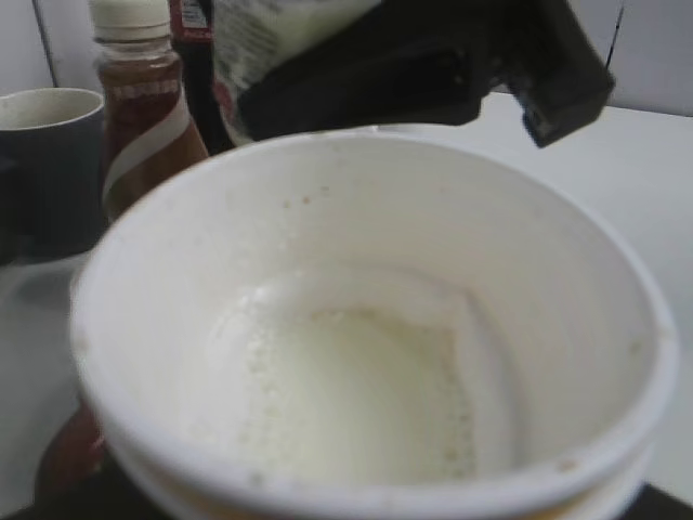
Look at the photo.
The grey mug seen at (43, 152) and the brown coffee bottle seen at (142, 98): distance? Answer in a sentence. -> Taking depth into account, the grey mug seen at (43, 152) and the brown coffee bottle seen at (142, 98) are 10.5 cm apart.
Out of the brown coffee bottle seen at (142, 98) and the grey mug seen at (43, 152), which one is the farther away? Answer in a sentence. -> Checking the brown coffee bottle seen at (142, 98) against the grey mug seen at (43, 152), the farther from the camera turns out to be the grey mug.
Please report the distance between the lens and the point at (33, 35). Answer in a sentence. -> From the viewpoint of this photo, the point at (33, 35) is 39.0 cm away.
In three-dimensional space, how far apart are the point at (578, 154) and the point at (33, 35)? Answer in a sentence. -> The distance of the point at (578, 154) from the point at (33, 35) is about 44.9 cm.
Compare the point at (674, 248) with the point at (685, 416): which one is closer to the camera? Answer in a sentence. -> Between the point at (674, 248) and the point at (685, 416), the one closer to the camera is the point at (685, 416).
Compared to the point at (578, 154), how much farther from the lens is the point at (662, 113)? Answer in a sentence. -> The point at (662, 113) is more remote from the camera than the point at (578, 154) by 9.4 cm.
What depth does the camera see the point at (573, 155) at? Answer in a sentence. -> Along the camera's viewing axis, the point at (573, 155) is 47.5 cm out.
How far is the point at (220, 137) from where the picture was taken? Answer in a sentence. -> The point at (220, 137) appears at a camera distance of 39.6 cm.
